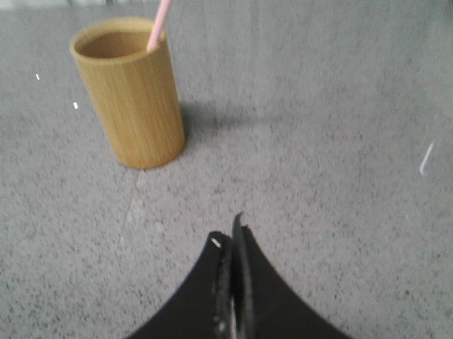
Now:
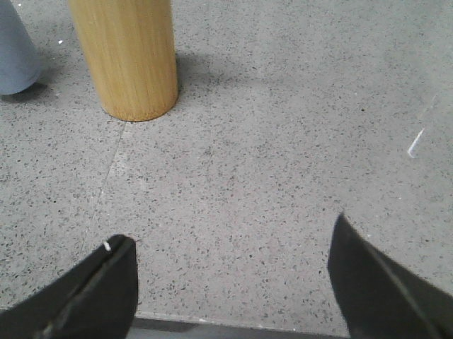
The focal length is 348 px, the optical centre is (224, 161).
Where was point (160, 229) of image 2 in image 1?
[177, 268]
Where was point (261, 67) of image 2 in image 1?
[260, 107]
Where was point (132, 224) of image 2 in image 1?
[151, 265]
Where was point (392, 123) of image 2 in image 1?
[391, 146]
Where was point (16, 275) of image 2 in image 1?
[46, 324]
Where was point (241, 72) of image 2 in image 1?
[242, 114]
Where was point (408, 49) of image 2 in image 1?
[398, 76]
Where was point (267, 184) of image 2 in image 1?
[277, 216]
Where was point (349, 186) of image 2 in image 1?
[355, 210]
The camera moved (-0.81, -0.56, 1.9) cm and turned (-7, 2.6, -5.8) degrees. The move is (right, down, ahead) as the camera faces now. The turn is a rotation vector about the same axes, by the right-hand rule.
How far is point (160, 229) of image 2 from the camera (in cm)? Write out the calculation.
Match in image 1: (177, 268)
Lens distortion: small
With the camera's turn undone = (177, 268) rotated by (7, -2.6, 5.8) degrees = (154, 218)
Disparity in y = 218 − 229 = -11 px
Pixels from centre = 218 − 161 = 57 px
Depth = (focal length × move down − pixels from centre × move ahead) / disparity = (348 × (-0.56) − 57 × 1.9) / (-11) = (-194.88 − 108.3) / (-11) = -303.18 / (-11) = 27.6 cm
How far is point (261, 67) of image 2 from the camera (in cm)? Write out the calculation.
Match in image 1: (260, 107)
Lens distortion: small
With the camera's turn undone = (260, 107) rotated by (7, -2.6, 5.8) degrees = (252, 66)
Disparity in x = 252 − 261 = -9 px, too small to triangulate
Estimated depth ≈ 40.1 cm
